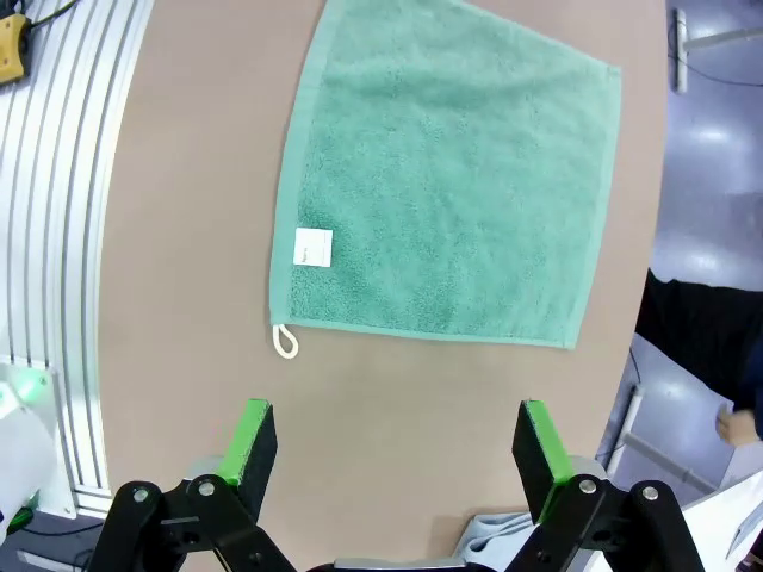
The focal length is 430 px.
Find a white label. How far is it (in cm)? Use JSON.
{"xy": [314, 241], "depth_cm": 36.1}
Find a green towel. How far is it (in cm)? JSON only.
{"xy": [451, 142], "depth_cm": 37.6}
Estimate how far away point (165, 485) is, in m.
0.364
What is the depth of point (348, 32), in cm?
33.2
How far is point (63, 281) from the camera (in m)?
0.421
